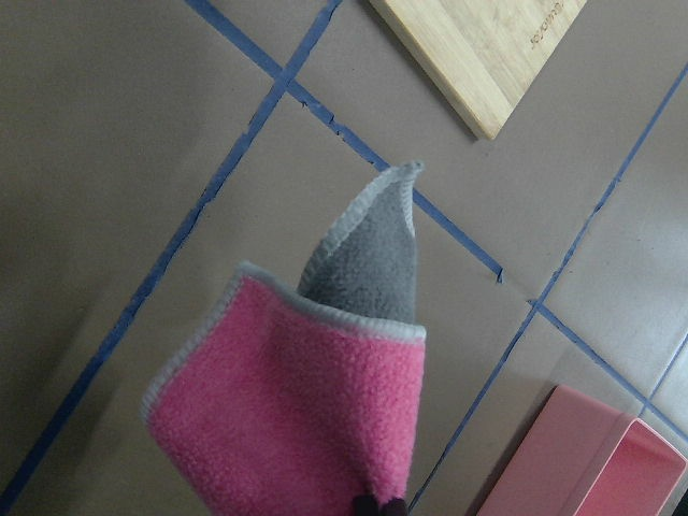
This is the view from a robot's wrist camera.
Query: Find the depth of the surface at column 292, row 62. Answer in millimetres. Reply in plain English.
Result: Looking through the camera, the surface at column 292, row 62 is about 351 mm away.
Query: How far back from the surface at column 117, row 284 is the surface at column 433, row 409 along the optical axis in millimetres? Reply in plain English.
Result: The range offset of the surface at column 433, row 409 beyond the surface at column 117, row 284 is 205 mm.
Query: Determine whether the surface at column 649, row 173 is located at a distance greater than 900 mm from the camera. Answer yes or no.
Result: no
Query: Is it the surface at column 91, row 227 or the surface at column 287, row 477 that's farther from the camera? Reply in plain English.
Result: Of the surface at column 91, row 227 and the surface at column 287, row 477, the one with the larger depth is the surface at column 91, row 227.
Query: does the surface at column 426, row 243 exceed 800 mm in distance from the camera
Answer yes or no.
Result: no
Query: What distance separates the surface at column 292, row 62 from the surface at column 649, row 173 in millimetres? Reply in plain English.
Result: A string stretched from the surface at column 292, row 62 to the surface at column 649, row 173 would measure 496 mm.
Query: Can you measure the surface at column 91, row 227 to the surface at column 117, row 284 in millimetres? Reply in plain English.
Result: Measured in 3D, the distance from the surface at column 91, row 227 to the surface at column 117, row 284 is 42 mm.
